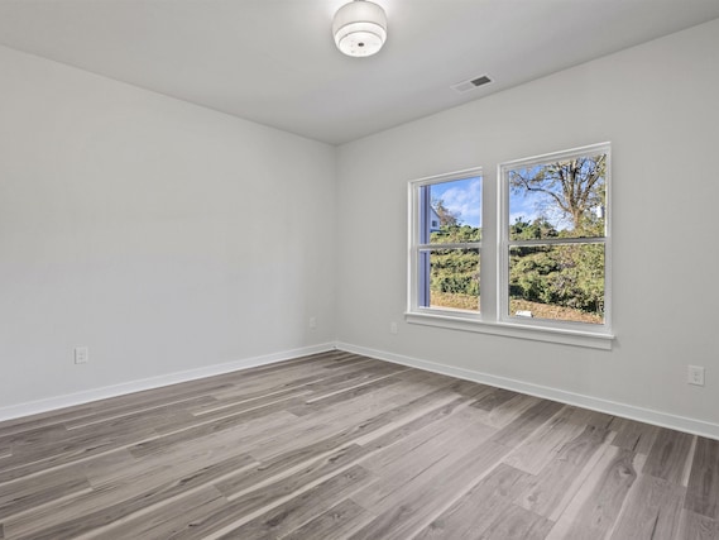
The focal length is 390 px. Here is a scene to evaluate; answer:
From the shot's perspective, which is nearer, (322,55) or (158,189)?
(322,55)

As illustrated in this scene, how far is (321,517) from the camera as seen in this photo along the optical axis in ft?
5.73

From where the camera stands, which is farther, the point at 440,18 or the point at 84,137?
the point at 84,137

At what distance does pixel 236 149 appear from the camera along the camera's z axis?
408cm

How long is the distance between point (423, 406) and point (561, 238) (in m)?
1.78

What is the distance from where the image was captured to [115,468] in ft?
6.97

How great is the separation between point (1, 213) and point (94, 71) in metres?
1.30

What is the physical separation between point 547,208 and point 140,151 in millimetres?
3546

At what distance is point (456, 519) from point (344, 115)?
3607mm

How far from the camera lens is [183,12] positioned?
239 cm

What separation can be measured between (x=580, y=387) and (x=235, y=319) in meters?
3.18

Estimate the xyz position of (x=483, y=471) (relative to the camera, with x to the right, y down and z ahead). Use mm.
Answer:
(672, 1094, 2162)

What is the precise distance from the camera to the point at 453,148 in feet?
12.9

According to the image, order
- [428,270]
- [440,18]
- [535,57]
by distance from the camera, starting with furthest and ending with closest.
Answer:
1. [428,270]
2. [535,57]
3. [440,18]

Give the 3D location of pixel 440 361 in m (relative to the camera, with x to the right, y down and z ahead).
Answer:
(0.82, 0.93, 4.04)

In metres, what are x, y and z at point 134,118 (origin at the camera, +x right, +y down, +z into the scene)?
(-1.94, -1.30, 3.34)

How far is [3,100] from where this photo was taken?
272 cm

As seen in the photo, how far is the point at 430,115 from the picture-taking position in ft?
13.4

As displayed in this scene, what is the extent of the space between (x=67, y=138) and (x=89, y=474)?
8.03 ft

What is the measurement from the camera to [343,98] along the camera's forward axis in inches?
143

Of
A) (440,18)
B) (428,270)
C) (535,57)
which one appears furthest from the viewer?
(428,270)

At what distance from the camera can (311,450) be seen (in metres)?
2.36

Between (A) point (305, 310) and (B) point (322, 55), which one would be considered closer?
(B) point (322, 55)
